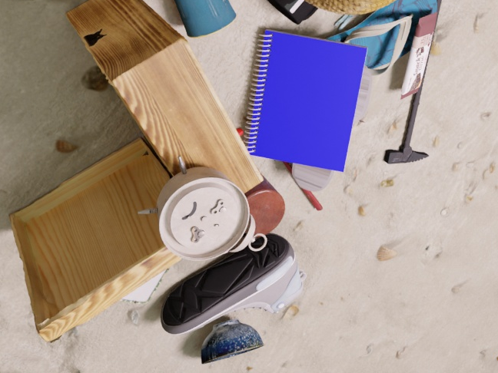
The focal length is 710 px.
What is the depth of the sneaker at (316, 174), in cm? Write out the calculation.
Edge pixels: (374, 71), (292, 178)
Real span across the line of sight ≈ 22.8 cm
Apparent span = √((374 - 292)² + (178 - 71)²) = 135 px
Depth = focal length × real span / apparent span = 710 × 22.8 / 135 = 119.9 cm
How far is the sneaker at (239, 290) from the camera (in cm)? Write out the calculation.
Edge pixels: (162, 326), (296, 259)
Real span across the line of sight ≈ 26.5 cm
Apparent span = √((296 - 162)² + (326 - 259)²) = 150 px
Depth = focal length × real span / apparent span = 710 × 26.5 / 150 = 125.4 cm
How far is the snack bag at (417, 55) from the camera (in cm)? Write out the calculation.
Edge pixels: (428, 14), (409, 96)
Real span across the line of sight ≈ 14.8 cm
Apparent span = √((428 - 409)² + (96 - 14)²) = 84 px
Depth = focal length × real span / apparent span = 710 × 14.8 / 84 = 125.1 cm
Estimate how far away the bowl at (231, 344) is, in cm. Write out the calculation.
Edge pixels: (200, 356), (261, 338)
Real span across the line of sight ≈ 11.5 cm
Apparent span = √((261 - 200)² + (356 - 338)²) = 64 px
Depth = focal length × real span / apparent span = 710 × 11.5 / 64 = 127.6 cm
